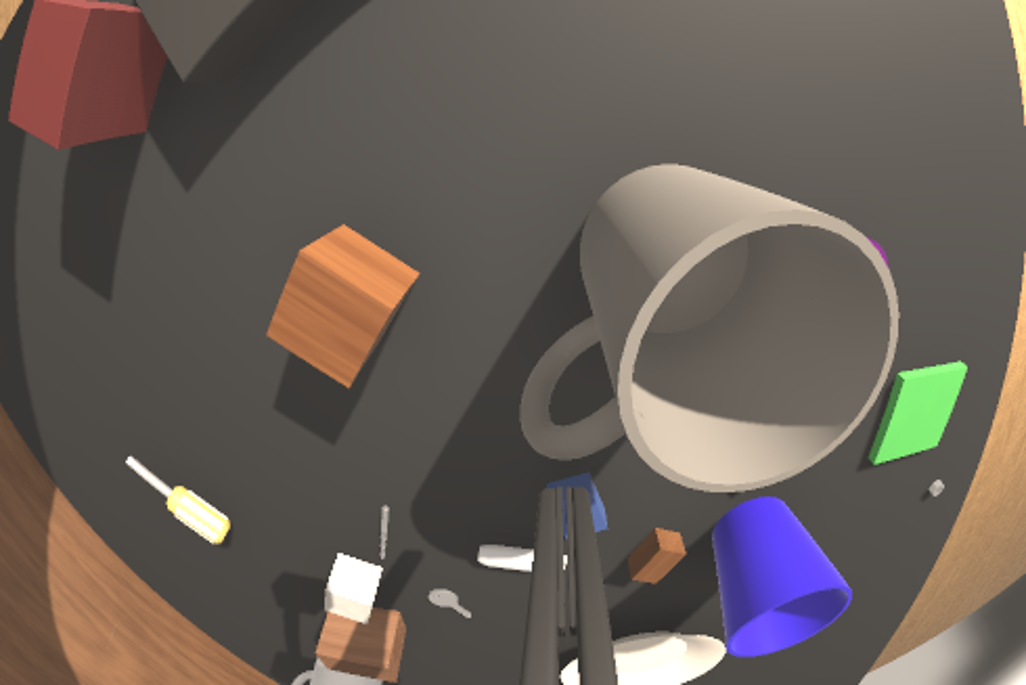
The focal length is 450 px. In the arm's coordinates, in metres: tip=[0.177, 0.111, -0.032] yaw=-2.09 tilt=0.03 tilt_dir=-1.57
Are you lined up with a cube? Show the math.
Cube: at (340, 302)
Going straight down, the gripper lands at: (561, 455)
Error right in the picture ≈ -0.076 m
Error up in the picture ≈ 0.040 m
Picture right, in the arm's axes = (cos(yaw), sin(yaw)) = (cos(-2.09), sin(-2.09)) = (-0.496, -0.868)
Picture up, in the arm's axes = (-sin(yaw), cos(yaw)) = (0.868, -0.496)
Move = error right * picture right + error up * picture up = -0.076 * (-0.496, -0.868) + 0.040 * (0.868, -0.496) = (0.072, 0.046) m
New position = tip + move = (0.177, 0.111) + (0.072, 0.046) = (0.249, 0.157) m
Length of the move = sqrt(0.072^2 + 0.046^2) = 0.085 m
Lined up (within 0.02 m)? 0.085 >= 0.02, so no
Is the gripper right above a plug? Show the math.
Plug: at (507, 558)
Going straight down, the gripper lands at: (561, 455)
Error right in the picture ≈ -0.035 m
Error up in the picture ≈ -0.144 m
Picture right, in the arm's axes = (cos(yaw), sin(yaw)) = (cos(-2.09), sin(-2.09)) = (-0.496, -0.868)
Picture up, in the arm's axes = (-sin(yaw), cos(yaw)) = (0.868, -0.496)
Move = error right * picture right + error up * picture up = -0.035 * (-0.496, -0.868) + (-0.144) * (0.868, -0.496) = (-0.108, 0.102) m
New position = tip + move = (0.177, 0.111) + (-0.108, 0.102) = (0.069, 0.213) m
Length of the move = sqrt((-0.108)^2 + 0.102^2) = 0.149 m
Lined up (within 0.02 m)? 0.149 >= 0.02, so no
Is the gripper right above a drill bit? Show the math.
Drill bit: at (384, 528)
Going straight down, the gripper lands at: (561, 455)
Error right in the picture ≈ -0.113 m
Error up in the picture ≈ -0.125 m
Picture right, in the arm's axes = (cos(yaw), sin(yaw)) = (cos(-2.09), sin(-2.09)) = (-0.496, -0.868)
Picture up, in the arm's axes = (-sin(yaw), cos(yaw)) = (0.868, -0.496)
Move = error right * picture right + error up * picture up = -0.113 * (-0.496, -0.868) + (-0.125) * (0.868, -0.496) = (-0.052, 0.160) m
New position = tip + move = (0.177, 0.111) + (-0.052, 0.160) = (0.125, 0.271) m
Length of the move = sqrt((-0.052)^2 + 0.160^2) = 0.168 m
Lined up (within 0.02 m)? 0.168 >= 0.02, so no
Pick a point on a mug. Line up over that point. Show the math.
Mug: at (725, 334)
Going straight down, the gripper lands at: (561, 455)
Error right in the picture ≈ 0.072 m
Error up in the picture ≈ 0.010 m
Picture right, in the arm's axes = (cos(yaw), sin(yaw)) = (cos(-2.09), sin(-2.09)) = (-0.496, -0.868)
Picture up, in the arm's axes = (-sin(yaw), cos(yaw)) = (0.868, -0.496)
Move = error right * picture right + error up * picture up = 0.072 * (-0.496, -0.868) + 0.010 * (0.868, -0.496) = (-0.027, -0.067) m
New position = tip + move = (0.177, 0.111) + (-0.027, -0.067) = (0.150, 0.044) m
Length of the move = sqrt((-0.027)^2 + (-0.067)^2) = 0.072 m
Lined up before the move (within 0.02 m)? 0.072 >= 0.02, so no
